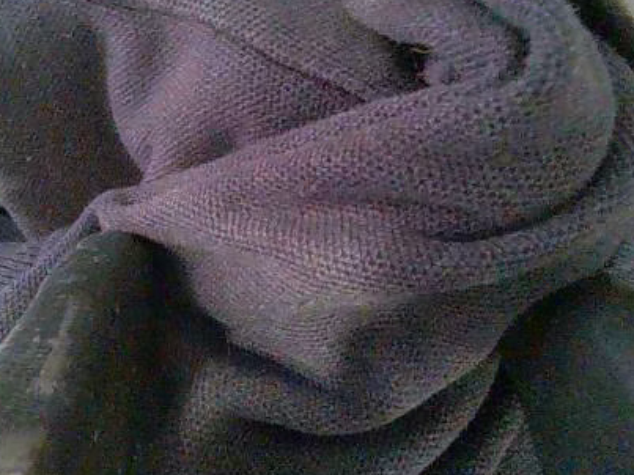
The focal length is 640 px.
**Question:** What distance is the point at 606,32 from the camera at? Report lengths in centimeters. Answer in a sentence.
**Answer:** I'd estimate 7.6 cm.

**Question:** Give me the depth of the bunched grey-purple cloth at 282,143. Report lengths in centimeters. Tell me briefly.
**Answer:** About 7.2 cm from the camera.

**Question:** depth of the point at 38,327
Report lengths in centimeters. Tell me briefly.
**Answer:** 7.1 cm from the camera.

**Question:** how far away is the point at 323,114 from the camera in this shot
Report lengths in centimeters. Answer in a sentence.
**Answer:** It's roughly 7.6 cm from the lens.

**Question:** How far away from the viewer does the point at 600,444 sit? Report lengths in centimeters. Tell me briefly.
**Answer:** Depth: 7.2 cm.

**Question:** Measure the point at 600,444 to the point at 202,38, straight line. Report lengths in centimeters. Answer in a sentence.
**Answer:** It comes to 6.8 cm.

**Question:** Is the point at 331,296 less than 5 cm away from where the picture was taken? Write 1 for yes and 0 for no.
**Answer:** 0

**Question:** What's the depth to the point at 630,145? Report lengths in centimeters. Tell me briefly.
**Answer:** 6.6 cm from the camera.

